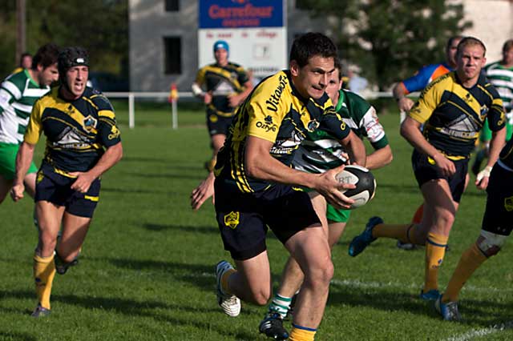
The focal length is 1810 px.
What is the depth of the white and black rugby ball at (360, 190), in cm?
1013.3
